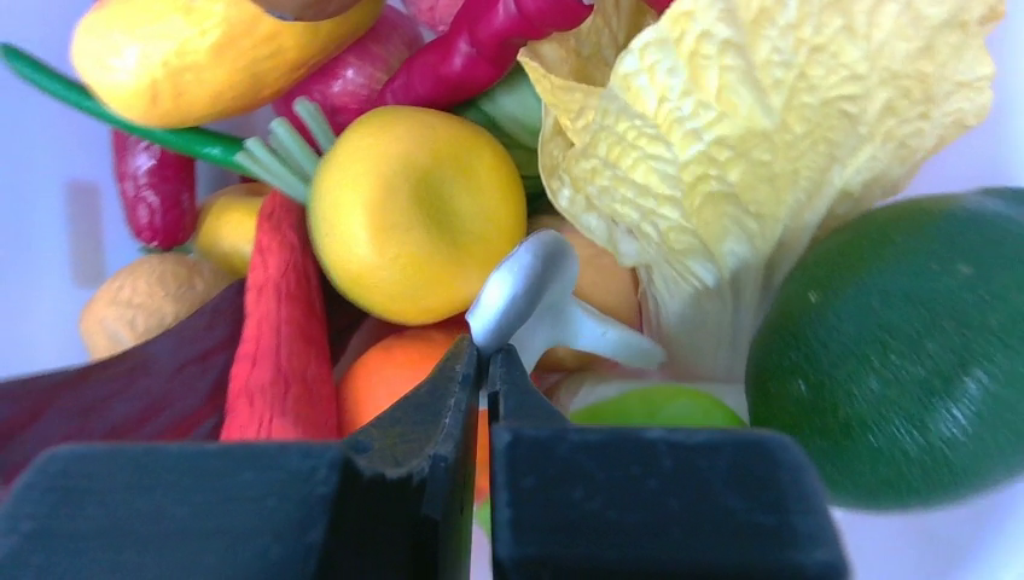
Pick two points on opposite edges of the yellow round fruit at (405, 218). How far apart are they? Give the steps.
Real size ~ 7.2 cm
Edge pixels: (343, 296), (480, 126)
Apparent size = sqrt((480 - 343)**2 + (296 - 126)**2) = 218 px
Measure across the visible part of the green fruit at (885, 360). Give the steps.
Real size ~ 7.2 cm
Edge pixels: (885, 207), (885, 509)
Apparent size = 509 - 207 = 302 px
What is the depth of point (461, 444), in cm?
8.6
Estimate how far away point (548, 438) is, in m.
0.034
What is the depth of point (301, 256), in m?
0.190
